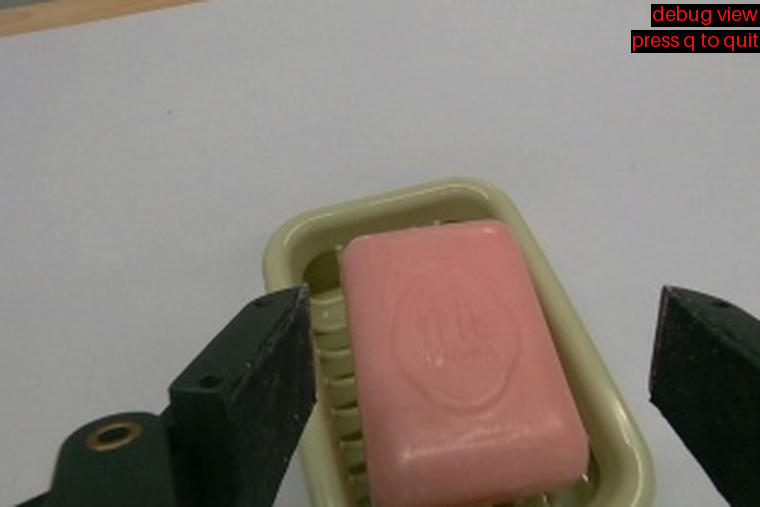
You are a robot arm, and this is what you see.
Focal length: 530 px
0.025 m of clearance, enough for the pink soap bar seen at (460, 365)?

No

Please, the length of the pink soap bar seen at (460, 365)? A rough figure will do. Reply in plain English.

Lengthwise, the pink soap bar seen at (460, 365) comes in at around 0.07 m.

